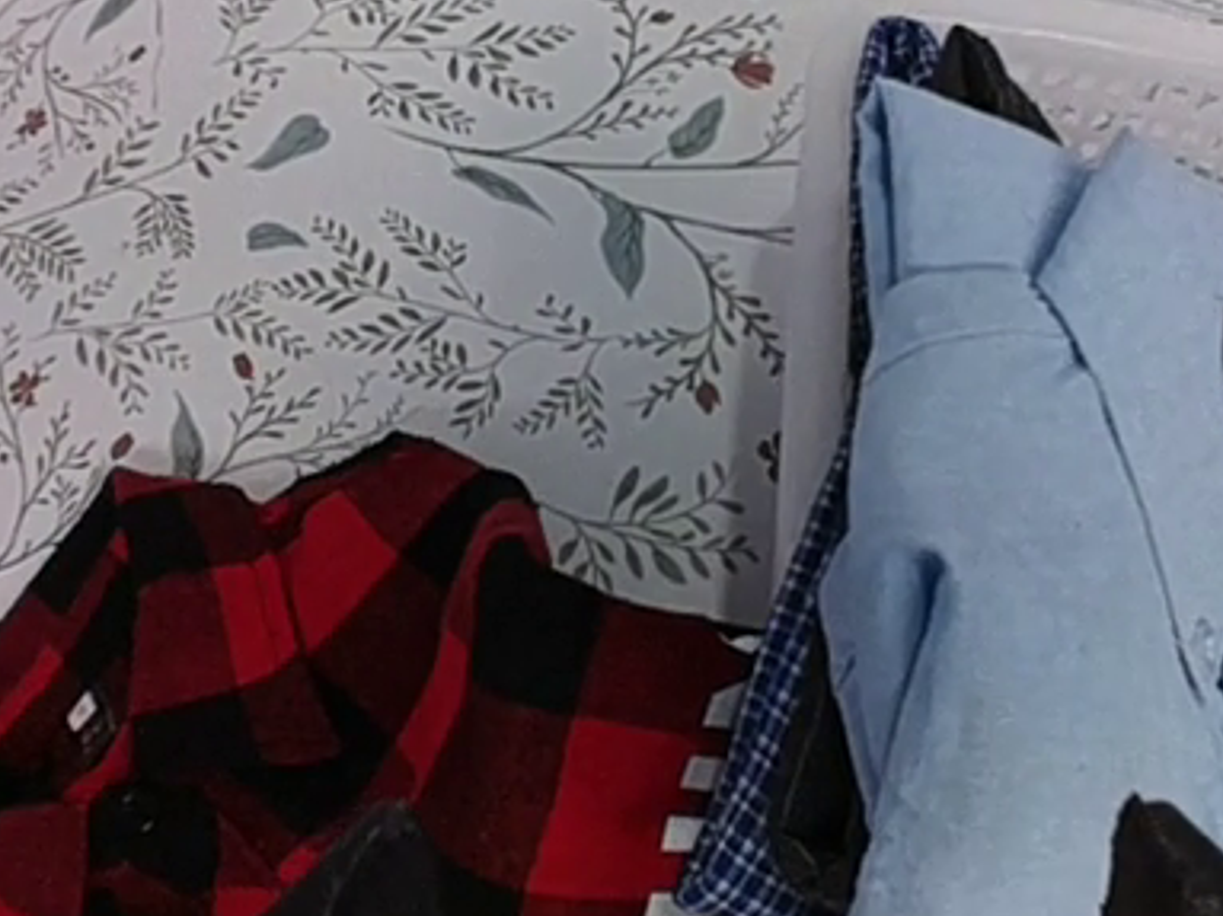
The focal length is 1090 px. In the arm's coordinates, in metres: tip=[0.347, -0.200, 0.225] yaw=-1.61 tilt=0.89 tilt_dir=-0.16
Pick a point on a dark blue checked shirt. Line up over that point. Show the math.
Dark blue checked shirt: pixel (767, 738)
Spot straight below the gripper: (698, 826)
Offset right in the picture ≈ 0.011 m
Offset up in the picture ≈ 0.016 m
Picture right, in the arm's axes = (cos(yaw), sin(yaw)) = (cos(-1.61), sin(-1.61)) = (-0.039, -0.999)
Picture up, in the arm's axes = (-sin(yaw), cos(yaw)) = (0.999, -0.039)
Move = offset right · picture right + offset up · picture up = 0.011 · (-0.039, -0.999) + 0.016 · (0.999, -0.039) = (0.016, -0.012) m
Target = tip + move = (0.347, -0.200) + (0.016, -0.012) = (0.363, -0.212) m
Length of the move = √(0.016² + (-0.012)²) = 0.02000 m
Lined up already (within 0.02 m)? 0.02000 ≥ 0.02, so no
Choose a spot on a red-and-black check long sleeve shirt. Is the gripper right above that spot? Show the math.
Red-and-black check long sleeve shirt: pixel (298, 681)
Spot straight below the gripper: (698, 826)
Offset right in the picture ≈ -0.099 m
Offset up in the picture ≈ 0.028 m
Picture right, in the arm's axes = (cos(yaw), sin(yaw)) = (cos(-1.61), sin(-1.61)) = (-0.039, -0.999)
Picture up, in the arm's axes = (-sin(yaw), cos(yaw)) = (0.999, -0.039)
Move = offset right · picture right + offset up · picture up = -0.099 · (-0.039, -0.999) + 0.028 · (0.999, -0.039) = (0.032, 0.098) m
Target = tip + move = (0.347, -0.200) + (0.032, 0.098) = (0.379, -0.102) m
Length of the move = √(0.032² + 0.098²) = 0.103 m
Lined up (within 0.02 m)? 0.103 ≥ 0.02, so no
